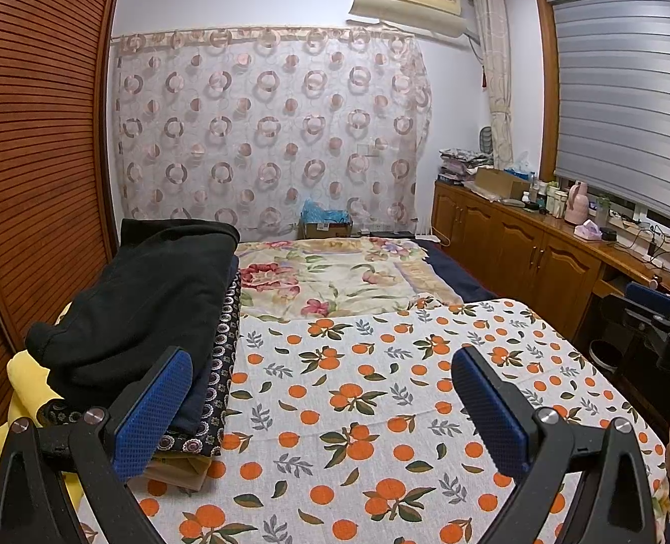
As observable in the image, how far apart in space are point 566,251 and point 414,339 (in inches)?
44.91

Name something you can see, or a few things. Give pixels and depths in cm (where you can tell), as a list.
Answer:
- brown slatted wardrobe (25, 152)
- orange-print sheet (353, 419): 29.9 cm
- curtain (267, 127): 175.6 cm

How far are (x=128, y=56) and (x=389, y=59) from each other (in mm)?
1763

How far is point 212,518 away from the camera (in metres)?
0.180

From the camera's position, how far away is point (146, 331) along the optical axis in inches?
8.84

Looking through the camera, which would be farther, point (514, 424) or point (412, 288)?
point (412, 288)

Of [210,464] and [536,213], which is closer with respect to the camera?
[210,464]

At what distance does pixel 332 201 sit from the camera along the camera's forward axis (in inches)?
79.80

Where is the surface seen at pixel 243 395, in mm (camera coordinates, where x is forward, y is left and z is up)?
(318, 102, -140)

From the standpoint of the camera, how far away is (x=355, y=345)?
41.3 cm

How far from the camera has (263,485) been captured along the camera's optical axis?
8.67 inches

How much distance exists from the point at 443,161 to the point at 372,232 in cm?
75.1

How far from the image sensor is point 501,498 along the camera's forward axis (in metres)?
0.198

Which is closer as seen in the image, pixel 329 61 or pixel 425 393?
pixel 425 393

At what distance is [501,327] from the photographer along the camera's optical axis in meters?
0.452

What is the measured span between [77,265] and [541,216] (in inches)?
80.82

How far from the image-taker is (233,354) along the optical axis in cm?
30.5

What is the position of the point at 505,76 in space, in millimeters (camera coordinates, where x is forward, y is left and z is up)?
(1641, -1238, 1383)
